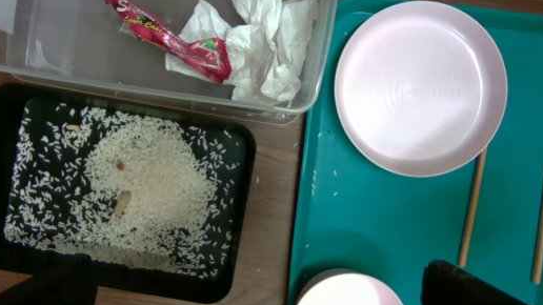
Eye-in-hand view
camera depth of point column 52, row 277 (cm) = 7
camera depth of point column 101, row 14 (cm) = 37
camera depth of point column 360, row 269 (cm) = 39
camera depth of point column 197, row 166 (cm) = 38
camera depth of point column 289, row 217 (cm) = 39
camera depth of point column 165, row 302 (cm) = 38
